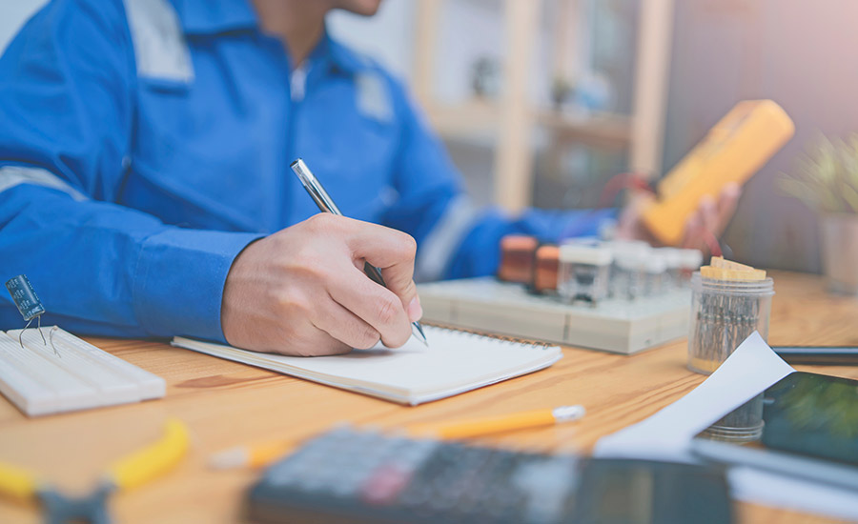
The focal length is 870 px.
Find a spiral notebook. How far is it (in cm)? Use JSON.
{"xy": [404, 366], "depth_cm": 45.4}
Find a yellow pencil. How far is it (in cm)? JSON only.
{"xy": [423, 429], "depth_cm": 37.1}
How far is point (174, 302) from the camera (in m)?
0.492
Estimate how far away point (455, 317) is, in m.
0.608
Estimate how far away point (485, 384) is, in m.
0.441
